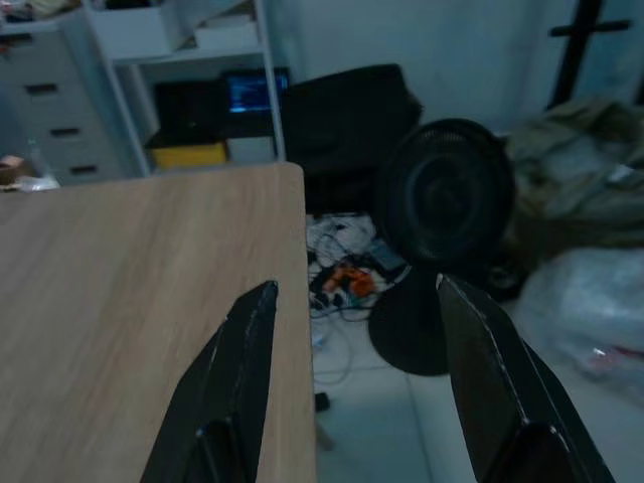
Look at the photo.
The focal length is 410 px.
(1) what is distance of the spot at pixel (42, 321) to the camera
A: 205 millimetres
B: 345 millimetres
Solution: B
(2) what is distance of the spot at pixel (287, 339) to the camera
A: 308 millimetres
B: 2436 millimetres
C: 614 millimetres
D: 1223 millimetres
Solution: A
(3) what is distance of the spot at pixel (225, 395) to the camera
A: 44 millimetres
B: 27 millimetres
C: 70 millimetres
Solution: C
